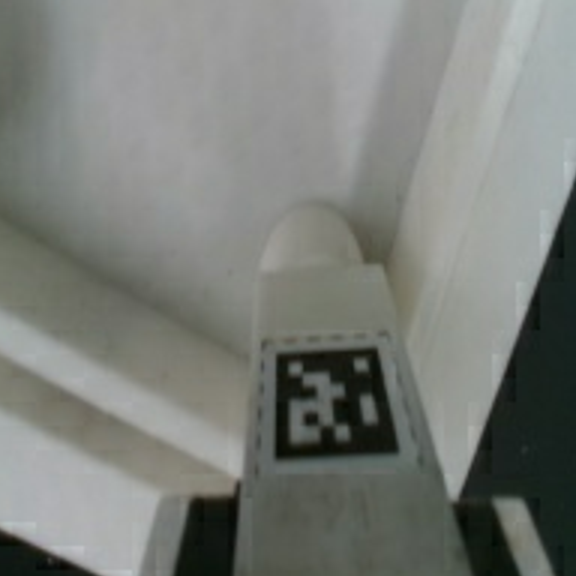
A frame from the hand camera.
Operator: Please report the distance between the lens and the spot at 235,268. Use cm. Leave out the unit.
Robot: 14.3
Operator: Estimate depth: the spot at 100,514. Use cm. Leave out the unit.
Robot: 12.6
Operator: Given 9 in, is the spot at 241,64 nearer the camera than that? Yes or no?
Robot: Yes.
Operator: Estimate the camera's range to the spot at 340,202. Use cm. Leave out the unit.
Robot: 14.0
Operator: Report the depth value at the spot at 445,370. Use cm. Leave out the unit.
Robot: 12.5
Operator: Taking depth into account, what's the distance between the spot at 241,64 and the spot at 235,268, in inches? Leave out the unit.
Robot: 1.3
